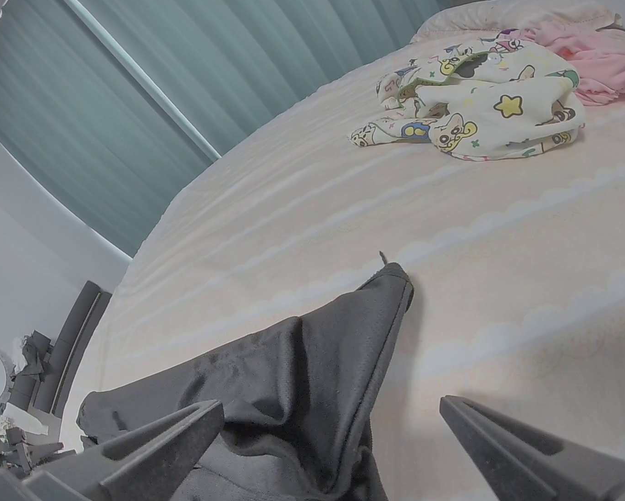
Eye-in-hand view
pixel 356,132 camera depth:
333mm.
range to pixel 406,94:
293mm.
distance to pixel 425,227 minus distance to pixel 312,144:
-276mm.
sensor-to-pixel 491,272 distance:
123mm.
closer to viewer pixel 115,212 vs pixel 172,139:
Pixel 172,139.
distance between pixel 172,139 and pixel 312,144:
1468mm.
